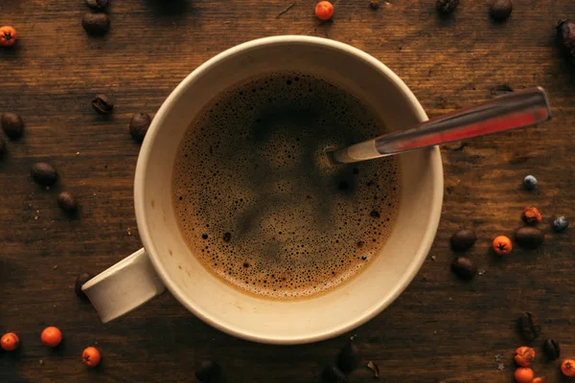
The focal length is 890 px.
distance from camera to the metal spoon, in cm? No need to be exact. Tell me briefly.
Approximately 24 centimeters.

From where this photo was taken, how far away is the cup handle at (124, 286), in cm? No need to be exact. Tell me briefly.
27 centimeters, roughly.

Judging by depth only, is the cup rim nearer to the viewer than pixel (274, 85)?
Yes

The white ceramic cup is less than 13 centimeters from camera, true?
No

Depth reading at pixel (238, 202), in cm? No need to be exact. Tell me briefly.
Looks like 32 centimeters.

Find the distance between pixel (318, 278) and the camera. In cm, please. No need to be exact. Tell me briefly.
Roughly 32 centimeters from the viewpoint.

